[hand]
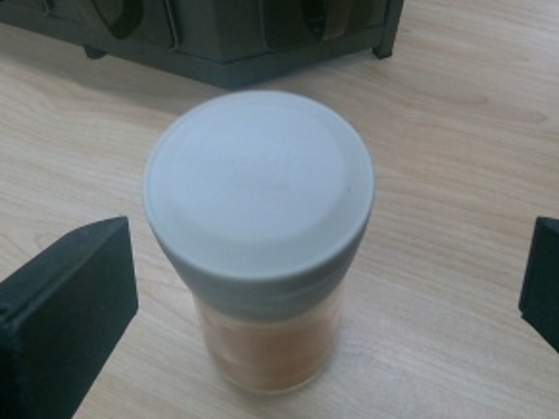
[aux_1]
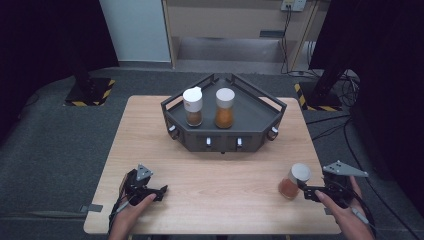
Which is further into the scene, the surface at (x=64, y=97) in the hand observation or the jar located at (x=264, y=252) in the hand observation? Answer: The surface at (x=64, y=97) in the hand observation
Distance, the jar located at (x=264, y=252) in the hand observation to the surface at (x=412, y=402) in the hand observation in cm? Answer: 14.7cm
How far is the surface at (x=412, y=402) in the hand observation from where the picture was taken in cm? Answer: 19.3cm
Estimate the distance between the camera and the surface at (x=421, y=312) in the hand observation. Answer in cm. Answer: 21.5cm
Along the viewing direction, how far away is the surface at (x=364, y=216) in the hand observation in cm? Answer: 9.3cm
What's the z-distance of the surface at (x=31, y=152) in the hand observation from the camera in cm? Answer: 27.4cm
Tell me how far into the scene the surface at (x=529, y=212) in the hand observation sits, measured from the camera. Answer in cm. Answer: 24.6cm
